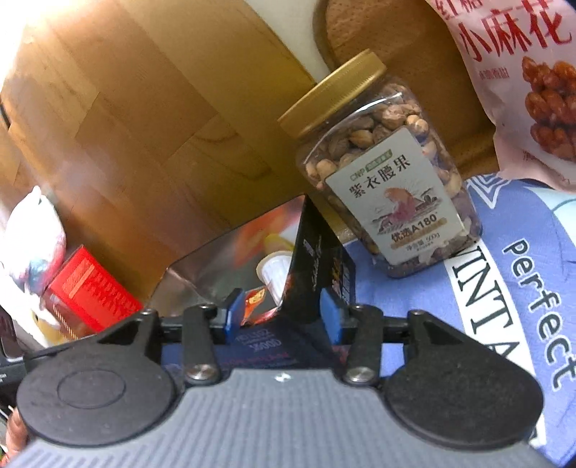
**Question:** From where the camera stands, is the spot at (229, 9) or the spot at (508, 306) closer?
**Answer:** spot at (508, 306)

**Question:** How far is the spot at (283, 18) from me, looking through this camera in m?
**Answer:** 0.197

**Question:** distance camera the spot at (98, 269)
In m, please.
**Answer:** 0.365

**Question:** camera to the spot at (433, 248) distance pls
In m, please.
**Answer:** 0.194

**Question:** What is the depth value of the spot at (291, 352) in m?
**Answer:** 0.163

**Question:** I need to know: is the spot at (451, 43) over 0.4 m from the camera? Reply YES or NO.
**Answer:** NO

